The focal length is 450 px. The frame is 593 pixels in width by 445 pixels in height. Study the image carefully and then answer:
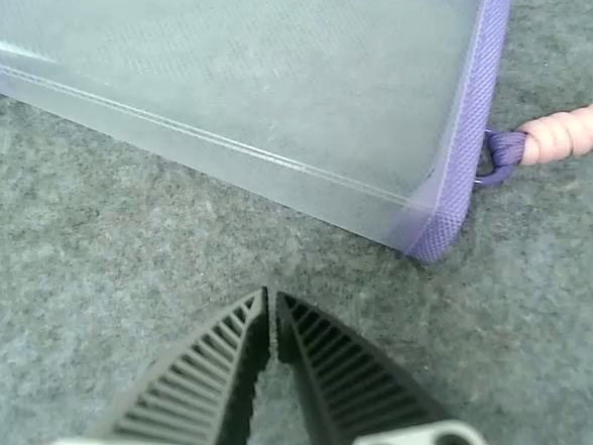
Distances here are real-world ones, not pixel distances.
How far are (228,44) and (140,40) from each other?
0.03 meters

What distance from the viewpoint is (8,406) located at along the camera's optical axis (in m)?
0.14

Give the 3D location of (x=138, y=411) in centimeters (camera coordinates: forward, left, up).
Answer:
(8.3, 2.9, -3.4)

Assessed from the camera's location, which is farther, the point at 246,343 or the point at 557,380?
the point at 557,380

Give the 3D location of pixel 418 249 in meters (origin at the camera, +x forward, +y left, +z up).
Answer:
(0.151, -0.041, -0.009)

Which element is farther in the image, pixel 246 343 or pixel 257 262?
pixel 257 262

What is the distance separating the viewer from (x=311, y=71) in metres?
0.18

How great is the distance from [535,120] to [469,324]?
0.252 ft

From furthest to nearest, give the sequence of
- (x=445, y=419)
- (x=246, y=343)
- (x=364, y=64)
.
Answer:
(x=364, y=64) → (x=246, y=343) → (x=445, y=419)

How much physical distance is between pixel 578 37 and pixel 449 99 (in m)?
0.06

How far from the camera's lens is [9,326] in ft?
0.49

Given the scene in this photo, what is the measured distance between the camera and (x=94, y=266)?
0.514 feet

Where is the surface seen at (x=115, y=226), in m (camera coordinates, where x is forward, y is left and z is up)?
(0.161, 0.063, -0.001)

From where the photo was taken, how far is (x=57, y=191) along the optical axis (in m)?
0.16

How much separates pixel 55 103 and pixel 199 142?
5.7 centimetres

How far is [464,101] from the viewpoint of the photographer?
14.5 centimetres

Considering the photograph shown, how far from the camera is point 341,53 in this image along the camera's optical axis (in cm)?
18.0

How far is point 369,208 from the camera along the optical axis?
0.16 metres

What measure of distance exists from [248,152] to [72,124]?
6.6 centimetres

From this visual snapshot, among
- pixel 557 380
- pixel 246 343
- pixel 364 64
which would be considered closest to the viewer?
pixel 246 343

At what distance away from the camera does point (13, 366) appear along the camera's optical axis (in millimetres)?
147

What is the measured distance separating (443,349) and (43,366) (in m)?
0.13
